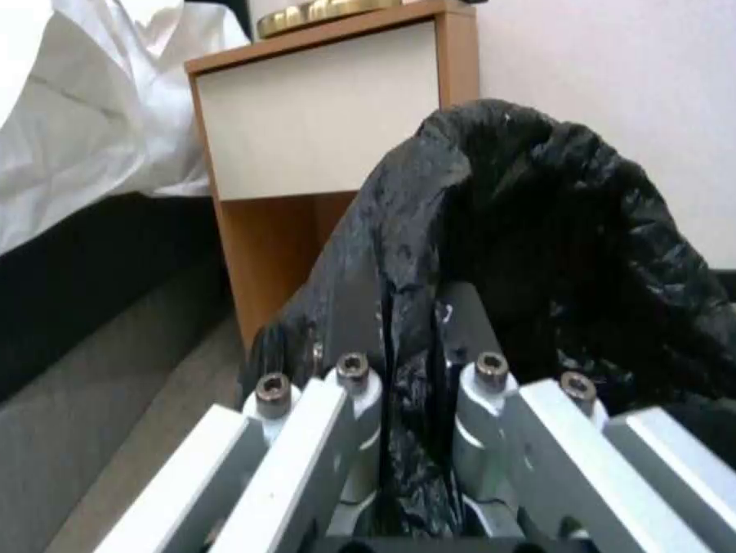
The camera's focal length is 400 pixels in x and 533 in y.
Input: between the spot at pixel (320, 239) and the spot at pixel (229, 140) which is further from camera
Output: The spot at pixel (320, 239)
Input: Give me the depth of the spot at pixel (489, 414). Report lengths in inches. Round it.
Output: Around 3 inches
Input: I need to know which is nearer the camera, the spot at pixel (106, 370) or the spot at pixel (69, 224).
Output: The spot at pixel (69, 224)
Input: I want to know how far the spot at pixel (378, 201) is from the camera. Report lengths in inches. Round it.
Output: Around 5 inches
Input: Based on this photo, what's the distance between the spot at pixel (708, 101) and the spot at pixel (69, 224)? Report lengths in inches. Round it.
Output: Around 39 inches
